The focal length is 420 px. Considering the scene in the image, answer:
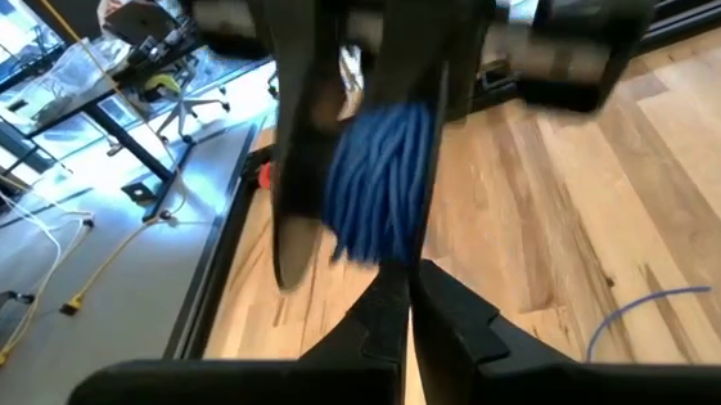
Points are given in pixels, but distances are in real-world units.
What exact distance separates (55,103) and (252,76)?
158.8 cm

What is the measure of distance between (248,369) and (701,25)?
61.9 centimetres

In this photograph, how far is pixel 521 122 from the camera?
1.674 feet

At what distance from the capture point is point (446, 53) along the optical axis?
15.2 cm

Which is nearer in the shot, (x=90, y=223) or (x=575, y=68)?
(x=575, y=68)

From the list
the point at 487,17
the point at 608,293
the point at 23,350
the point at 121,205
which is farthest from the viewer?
the point at 121,205

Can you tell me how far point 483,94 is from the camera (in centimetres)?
55.5

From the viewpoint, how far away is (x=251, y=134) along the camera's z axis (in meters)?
2.971

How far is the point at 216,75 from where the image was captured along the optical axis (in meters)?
3.453

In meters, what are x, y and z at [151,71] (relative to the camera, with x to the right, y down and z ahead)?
(-0.991, -0.619, 1.983)

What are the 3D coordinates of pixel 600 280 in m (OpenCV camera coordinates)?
(0.199, 0.065, 0.339)

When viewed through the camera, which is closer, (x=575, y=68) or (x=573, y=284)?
(x=575, y=68)

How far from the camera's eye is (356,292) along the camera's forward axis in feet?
1.487

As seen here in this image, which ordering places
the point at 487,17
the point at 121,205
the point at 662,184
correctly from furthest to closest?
1. the point at 121,205
2. the point at 662,184
3. the point at 487,17

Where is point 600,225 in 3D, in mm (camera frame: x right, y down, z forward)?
(217, 21, 371)

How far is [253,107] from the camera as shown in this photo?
3.250 metres

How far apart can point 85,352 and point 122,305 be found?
279 millimetres

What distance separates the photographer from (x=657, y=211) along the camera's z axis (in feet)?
1.167

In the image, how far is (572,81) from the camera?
0.553ft

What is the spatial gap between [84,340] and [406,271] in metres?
2.665

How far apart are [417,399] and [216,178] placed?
8.627 ft

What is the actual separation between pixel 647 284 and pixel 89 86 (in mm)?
2610
